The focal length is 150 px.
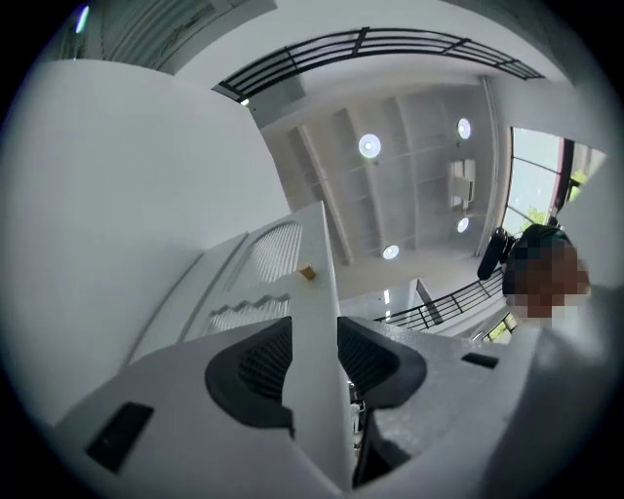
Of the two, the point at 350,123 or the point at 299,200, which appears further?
the point at 299,200

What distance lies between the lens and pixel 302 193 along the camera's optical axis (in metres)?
4.546

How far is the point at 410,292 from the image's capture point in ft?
17.652

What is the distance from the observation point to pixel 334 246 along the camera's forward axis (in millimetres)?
5575

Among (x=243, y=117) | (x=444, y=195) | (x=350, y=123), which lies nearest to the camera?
(x=243, y=117)

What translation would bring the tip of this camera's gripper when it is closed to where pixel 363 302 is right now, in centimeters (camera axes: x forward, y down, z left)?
(558.5, 229.0, -198.1)

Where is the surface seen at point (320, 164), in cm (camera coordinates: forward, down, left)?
(401.2, -242.8, -15.4)

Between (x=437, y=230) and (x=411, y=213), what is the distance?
4.874 feet

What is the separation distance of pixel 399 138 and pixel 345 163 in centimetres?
176.3

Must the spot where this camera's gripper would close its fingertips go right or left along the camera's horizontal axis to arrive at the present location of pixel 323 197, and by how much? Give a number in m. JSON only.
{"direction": "right", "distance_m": 0.254}

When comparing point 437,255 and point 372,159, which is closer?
point 372,159

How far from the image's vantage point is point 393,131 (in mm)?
3224

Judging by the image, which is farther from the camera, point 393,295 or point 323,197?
point 393,295

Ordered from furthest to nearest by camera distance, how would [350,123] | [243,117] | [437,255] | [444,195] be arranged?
[437,255], [444,195], [350,123], [243,117]

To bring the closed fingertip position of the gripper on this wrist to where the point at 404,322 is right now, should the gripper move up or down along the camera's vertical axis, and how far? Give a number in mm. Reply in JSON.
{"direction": "down", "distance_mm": 2423}

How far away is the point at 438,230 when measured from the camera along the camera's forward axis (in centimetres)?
476.4

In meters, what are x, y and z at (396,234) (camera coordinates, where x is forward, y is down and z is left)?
(5.067, -0.439, -3.029)

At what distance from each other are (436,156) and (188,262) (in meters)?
5.927

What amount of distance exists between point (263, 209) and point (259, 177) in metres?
0.382

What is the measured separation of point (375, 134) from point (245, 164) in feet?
13.252

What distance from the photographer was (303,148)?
149.07 inches

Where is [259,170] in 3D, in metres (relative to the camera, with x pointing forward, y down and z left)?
(1.377, -0.794, 0.574)

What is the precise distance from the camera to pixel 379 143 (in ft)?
9.505

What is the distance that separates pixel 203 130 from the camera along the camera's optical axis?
0.660m

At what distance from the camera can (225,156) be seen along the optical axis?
0.860 metres

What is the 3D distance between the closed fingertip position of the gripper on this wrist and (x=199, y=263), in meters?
0.561

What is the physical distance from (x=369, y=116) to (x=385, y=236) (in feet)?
12.992
